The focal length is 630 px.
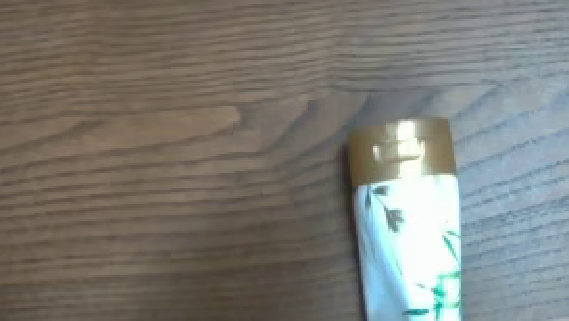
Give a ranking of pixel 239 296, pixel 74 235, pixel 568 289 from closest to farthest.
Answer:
1. pixel 568 289
2. pixel 239 296
3. pixel 74 235

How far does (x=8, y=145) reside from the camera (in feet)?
1.15

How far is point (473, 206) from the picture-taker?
0.30m

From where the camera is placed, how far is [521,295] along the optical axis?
29.1cm

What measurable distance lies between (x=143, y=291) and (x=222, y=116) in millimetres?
99

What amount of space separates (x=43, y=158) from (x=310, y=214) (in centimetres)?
14.6

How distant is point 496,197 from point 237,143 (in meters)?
0.13

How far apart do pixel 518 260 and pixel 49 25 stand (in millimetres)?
275

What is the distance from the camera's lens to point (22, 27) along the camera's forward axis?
0.36 m

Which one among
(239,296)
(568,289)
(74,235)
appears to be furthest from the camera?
(74,235)

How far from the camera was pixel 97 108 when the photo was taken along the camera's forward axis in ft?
1.13

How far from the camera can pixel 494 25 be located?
1.018 ft

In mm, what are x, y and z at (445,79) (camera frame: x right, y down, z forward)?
(82, -41, 312)

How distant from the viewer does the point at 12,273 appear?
0.34 meters

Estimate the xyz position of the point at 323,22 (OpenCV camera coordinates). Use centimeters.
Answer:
(2.1, -7.1, 32.7)

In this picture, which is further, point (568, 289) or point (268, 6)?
point (268, 6)

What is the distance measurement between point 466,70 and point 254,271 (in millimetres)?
148

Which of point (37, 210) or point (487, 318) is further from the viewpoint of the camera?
point (37, 210)

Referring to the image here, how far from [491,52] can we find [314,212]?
0.395ft

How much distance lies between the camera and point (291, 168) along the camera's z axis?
321mm

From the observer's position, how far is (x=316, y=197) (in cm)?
31.7

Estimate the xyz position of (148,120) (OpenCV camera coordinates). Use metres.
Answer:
(-0.069, -0.021, 0.338)

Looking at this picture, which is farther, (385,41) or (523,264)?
(385,41)
